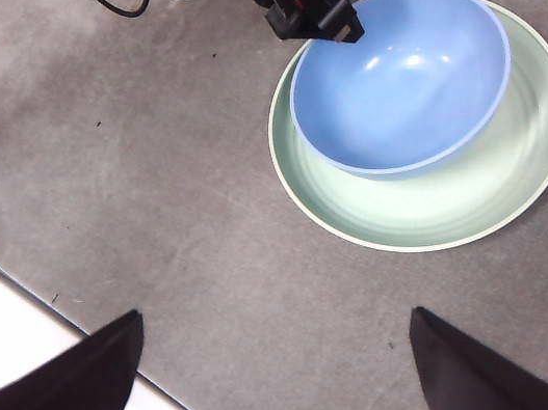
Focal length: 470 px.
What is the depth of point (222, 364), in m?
0.331
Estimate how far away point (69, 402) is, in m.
0.086
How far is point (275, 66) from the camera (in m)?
0.397
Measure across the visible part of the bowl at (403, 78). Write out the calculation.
Real span ≈ 14.0 cm
Edges: (318, 153), (488, 7)
Span in the image = √((488 − 318)² + (153 − 7)²) = 224 px
